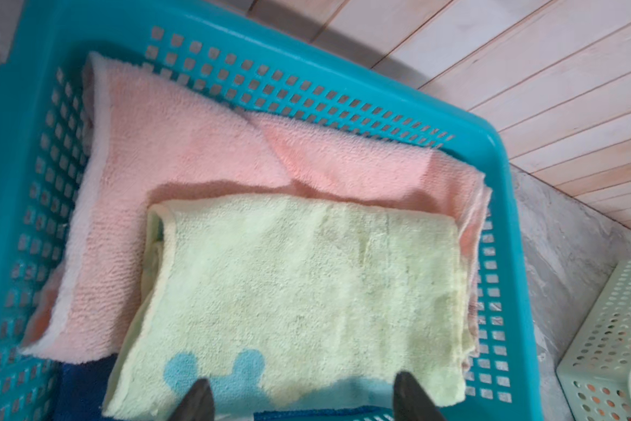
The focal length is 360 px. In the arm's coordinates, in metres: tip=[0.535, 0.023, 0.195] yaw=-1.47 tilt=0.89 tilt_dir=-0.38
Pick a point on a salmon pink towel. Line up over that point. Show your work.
Salmon pink towel: at (176, 156)
Going straight down, the gripper lands at: (178, 347)
Error right in the image ≈ -0.018 m
Error up in the image ≈ 0.092 m
Image right, in the arm's axes = (cos(yaw), sin(yaw)) = (cos(-1.47), sin(-1.47)) = (0.101, -0.995)
Image up, in the arm's axes = (-sin(yaw), cos(yaw)) = (0.995, 0.101)
Move = error right · image right + error up · image up = -0.018 · (0.101, -0.995) + 0.092 · (0.995, 0.101) = (0.090, 0.027) m
Goal = tip + move = (0.535, 0.023) + (0.090, 0.027) = (0.625, 0.050) m
Length of the move = √(0.090² + 0.027²) = 0.094 m
Already lined up (within 0.02 m)? 0.094 ≥ 0.02, so no
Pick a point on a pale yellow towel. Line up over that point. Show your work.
Pale yellow towel: at (301, 292)
Going straight down, the gripper lands at: (178, 347)
Error right in the image ≈ 0.081 m
Error up in the image ≈ 0.029 m
Image right, in the arm's axes = (cos(yaw), sin(yaw)) = (cos(-1.47), sin(-1.47)) = (0.101, -0.995)
Image up, in the arm's axes = (-sin(yaw), cos(yaw)) = (0.995, 0.101)
Move = error right · image right + error up · image up = 0.081 · (0.101, -0.995) + 0.029 · (0.995, 0.101) = (0.037, -0.078) m
Goal = tip + move = (0.535, 0.023) + (0.037, -0.078) = (0.572, -0.055) m
Length of the move = √(0.037² + (-0.078)²) = 0.086 m
Already lined up (within 0.02 m)? 0.086 ≥ 0.02, so no
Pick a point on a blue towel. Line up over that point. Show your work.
Blue towel: at (82, 400)
Going straight down, the gripper lands at: (178, 347)
Error right in the image ≈ -0.044 m
Error up in the image ≈ -0.025 m
Image right, in the arm's axes = (cos(yaw), sin(yaw)) = (cos(-1.47), sin(-1.47)) = (0.101, -0.995)
Image up, in the arm's axes = (-sin(yaw), cos(yaw)) = (0.995, 0.101)
Move = error right · image right + error up · image up = -0.044 · (0.101, -0.995) + (-0.025) · (0.995, 0.101) = (-0.029, 0.041) m
Goal = tip + move = (0.535, 0.023) + (-0.029, 0.041) = (0.506, 0.064) m
Length of the move = √((-0.029)² + 0.041²) = 0.050 m
Already lined up (within 0.02 m)? 0.050 ≥ 0.02, so no
